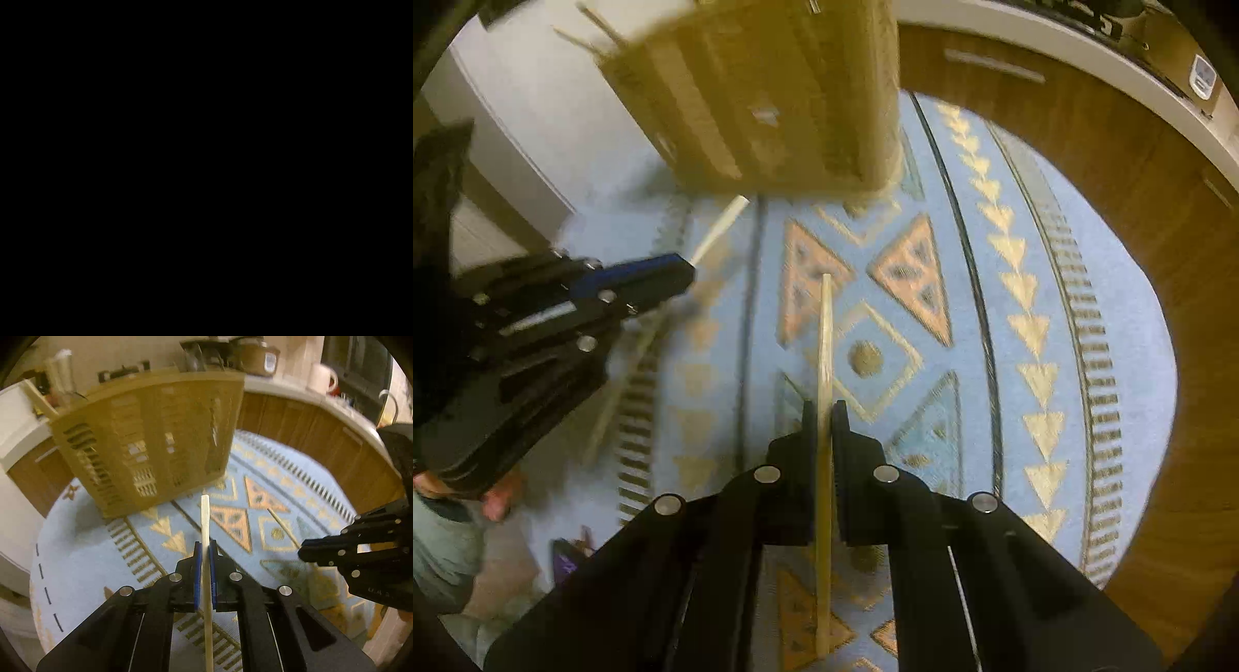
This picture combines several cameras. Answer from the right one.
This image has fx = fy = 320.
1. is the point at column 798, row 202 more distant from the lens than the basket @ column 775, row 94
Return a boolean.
true
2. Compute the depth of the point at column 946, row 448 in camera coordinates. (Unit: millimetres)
Somewhere near 136 mm.
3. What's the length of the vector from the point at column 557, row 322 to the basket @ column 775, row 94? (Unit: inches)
Best guess: 5.8 in.
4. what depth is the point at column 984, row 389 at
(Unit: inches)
Looks like 5.6 in.
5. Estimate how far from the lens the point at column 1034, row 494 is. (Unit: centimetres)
11.8 cm.
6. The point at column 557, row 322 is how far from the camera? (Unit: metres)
It's 0.085 m away.
